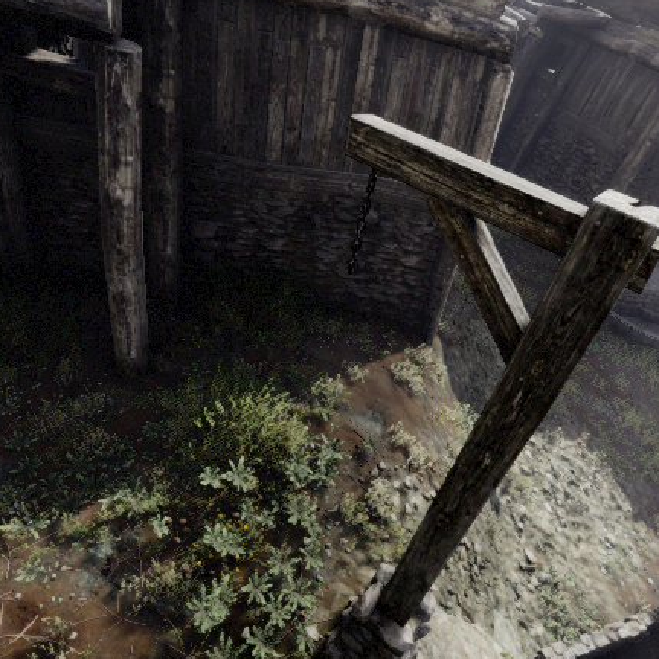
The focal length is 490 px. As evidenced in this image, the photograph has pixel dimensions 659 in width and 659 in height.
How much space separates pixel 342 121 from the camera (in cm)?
748

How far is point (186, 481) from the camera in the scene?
5922 millimetres

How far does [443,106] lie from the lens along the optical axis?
7.42m

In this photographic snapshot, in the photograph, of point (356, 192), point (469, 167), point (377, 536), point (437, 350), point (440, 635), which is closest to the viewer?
point (469, 167)

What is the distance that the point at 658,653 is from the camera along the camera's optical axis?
7.63 meters

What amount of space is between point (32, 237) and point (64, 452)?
3756mm

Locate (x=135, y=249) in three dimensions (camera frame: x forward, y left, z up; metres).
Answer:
(6.04, 2.24, 0.92)

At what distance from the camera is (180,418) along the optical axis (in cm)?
644

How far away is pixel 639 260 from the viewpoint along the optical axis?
6.00 ft

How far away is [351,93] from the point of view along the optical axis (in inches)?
286

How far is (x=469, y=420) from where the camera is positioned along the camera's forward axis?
33.1ft

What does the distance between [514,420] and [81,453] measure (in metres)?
5.23

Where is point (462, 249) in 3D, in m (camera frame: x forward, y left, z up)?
(2.37, -0.67, 0.39)

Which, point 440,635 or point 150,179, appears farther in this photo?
point 150,179

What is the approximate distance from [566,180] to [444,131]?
11.2 meters

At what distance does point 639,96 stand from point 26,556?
1777 cm

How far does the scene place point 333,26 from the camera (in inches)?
267

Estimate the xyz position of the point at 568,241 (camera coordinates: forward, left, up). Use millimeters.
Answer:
(2027, -1035, 377)

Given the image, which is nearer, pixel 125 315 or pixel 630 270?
pixel 630 270

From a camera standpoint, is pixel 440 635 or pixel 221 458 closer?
pixel 440 635

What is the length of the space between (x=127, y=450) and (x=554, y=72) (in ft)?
63.5

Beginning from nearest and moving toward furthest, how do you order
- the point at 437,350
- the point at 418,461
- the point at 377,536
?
the point at 377,536
the point at 418,461
the point at 437,350

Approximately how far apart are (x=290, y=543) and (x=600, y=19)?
1910 cm
